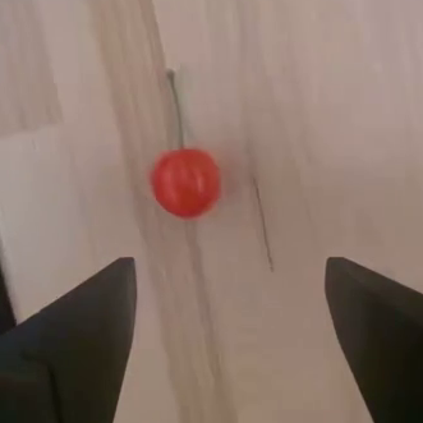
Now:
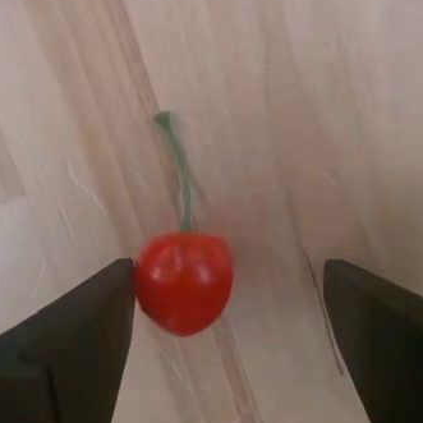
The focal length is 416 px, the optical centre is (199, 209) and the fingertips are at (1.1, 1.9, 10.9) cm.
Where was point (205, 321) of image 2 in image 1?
[199, 208]
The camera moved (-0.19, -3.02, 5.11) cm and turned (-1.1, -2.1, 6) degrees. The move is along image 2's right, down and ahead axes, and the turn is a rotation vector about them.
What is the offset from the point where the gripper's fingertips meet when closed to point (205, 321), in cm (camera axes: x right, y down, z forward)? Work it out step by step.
Match in image 1: (199, 208)
Lens distortion: small
Corrected for the turn = (199, 208) rotated by (1.1, 2.1, -6) degrees = (214, 199)
Shift in y = 199 − 321 = -122 px
Pixels from centre = 199 − 209 = -10 px
Depth = (focal length × move down − pixels from centre × move ahead) ÷ shift = (416 × (-3.02) − (-10) × 5.11) ÷ (-122) = (-1256.32 − (-51.1)) ÷ (-122) = -1205.22 ÷ (-122) = 9.9 cm
Right of the camera = (x − centre x) × depth ÷ focal length = (205 − 199) × 9.9 ÷ 416 = 0.1 cm
Down from the camera = (y − centre y) × depth ÷ focal length = (321 − 209) × 9.9 ÷ 416 = 2.7 cm
From the fingertips = (right, down, depth) − fingertips = (0.1, 2.7, 9.9) − (1.1, 1.9, 10.9) = (-1.0, 0.8, -1.0) cm
Between the fingers? yes
